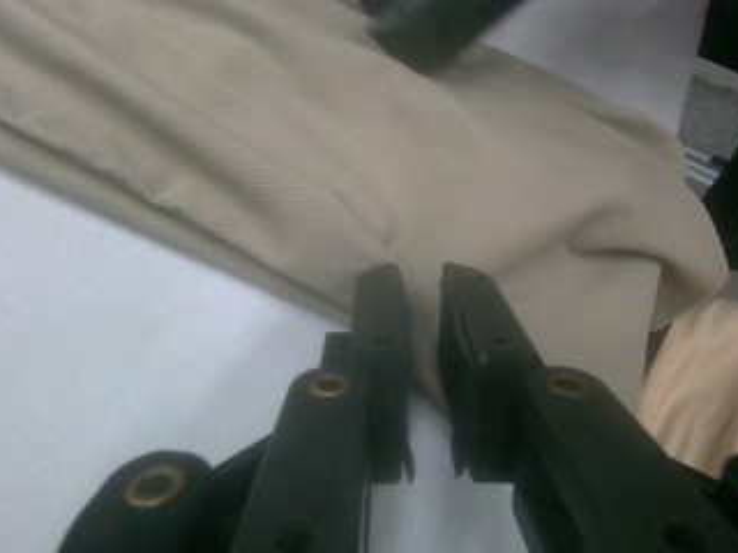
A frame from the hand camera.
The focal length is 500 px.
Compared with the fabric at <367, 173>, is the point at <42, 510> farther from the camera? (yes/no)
no
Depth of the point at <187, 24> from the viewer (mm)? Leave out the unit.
126
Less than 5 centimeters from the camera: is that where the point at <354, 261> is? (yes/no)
no
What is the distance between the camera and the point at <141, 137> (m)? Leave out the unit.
0.102
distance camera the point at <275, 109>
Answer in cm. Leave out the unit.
11.9
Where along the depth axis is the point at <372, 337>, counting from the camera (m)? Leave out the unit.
0.078
